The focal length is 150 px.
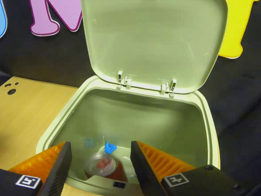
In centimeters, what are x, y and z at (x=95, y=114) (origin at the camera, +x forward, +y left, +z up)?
(30.5, 7.5, -4.2)

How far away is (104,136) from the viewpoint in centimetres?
39.0

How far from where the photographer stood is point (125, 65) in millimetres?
214

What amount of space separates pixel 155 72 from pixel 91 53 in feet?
0.341

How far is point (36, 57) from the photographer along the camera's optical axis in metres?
0.444

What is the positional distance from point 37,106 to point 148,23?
1.851 ft

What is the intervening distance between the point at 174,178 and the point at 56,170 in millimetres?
84

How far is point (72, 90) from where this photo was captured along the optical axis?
60.7 cm

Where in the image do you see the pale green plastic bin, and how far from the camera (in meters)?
[210,128], 0.160 meters

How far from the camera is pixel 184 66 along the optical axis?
19.1 cm

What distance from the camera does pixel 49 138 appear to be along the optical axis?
146 mm

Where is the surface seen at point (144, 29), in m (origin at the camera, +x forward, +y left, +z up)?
(0.163, -0.022, 0.098)

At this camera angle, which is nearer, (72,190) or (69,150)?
(69,150)

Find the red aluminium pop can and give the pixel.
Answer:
[103, 166]

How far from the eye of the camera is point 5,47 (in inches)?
15.04

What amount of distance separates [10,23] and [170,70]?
0.527 m

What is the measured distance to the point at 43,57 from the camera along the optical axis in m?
0.442

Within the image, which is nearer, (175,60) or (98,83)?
(175,60)

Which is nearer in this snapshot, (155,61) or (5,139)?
(155,61)
